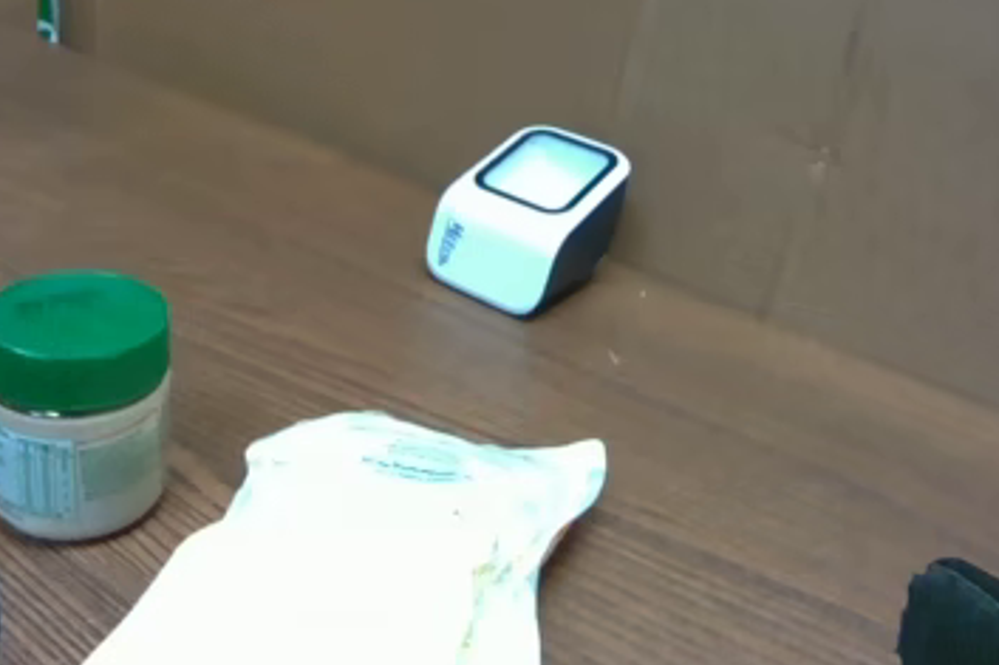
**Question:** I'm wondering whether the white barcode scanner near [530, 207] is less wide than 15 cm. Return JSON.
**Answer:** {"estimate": true}

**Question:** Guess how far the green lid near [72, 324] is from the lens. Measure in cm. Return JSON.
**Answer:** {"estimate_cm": 32.8}

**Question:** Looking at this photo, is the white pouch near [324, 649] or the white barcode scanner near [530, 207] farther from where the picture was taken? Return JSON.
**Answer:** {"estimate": "white barcode scanner"}

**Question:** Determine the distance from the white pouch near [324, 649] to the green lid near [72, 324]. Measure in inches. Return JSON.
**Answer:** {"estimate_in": 5.7}

